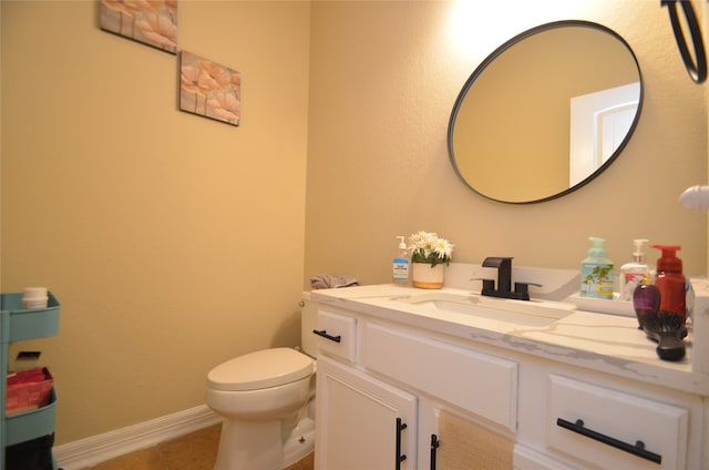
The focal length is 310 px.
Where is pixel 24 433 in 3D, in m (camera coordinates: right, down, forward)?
(-0.97, 0.59, 0.91)

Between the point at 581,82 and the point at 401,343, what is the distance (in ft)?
3.35

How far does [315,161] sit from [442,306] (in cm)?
135

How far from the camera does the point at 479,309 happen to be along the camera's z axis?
107 cm

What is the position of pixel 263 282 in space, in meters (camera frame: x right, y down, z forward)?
(-0.57, 0.30, 1.95)

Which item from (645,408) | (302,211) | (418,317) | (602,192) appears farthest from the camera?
(302,211)

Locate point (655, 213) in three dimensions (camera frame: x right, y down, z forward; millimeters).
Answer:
(852, -61, 880)

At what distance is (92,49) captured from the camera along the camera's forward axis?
1.39 m

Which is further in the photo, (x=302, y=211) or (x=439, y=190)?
(x=302, y=211)

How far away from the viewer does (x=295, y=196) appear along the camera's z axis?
2104mm

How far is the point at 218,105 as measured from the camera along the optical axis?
68.5 inches

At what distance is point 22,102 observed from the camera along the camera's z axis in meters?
1.26

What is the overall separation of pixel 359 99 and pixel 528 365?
161 cm

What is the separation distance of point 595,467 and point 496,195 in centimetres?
88

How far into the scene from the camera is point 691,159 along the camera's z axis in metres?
0.83

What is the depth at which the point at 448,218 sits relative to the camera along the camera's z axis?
53.8 inches

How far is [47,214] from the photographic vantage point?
1307 millimetres

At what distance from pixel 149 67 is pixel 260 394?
162 centimetres

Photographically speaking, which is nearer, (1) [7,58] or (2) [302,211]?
(1) [7,58]

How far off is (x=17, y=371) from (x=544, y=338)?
1.72 metres

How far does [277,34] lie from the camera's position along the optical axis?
6.57 feet

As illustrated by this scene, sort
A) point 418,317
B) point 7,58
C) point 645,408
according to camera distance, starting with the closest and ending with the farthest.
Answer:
point 645,408 < point 418,317 < point 7,58

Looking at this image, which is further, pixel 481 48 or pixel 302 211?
pixel 302 211
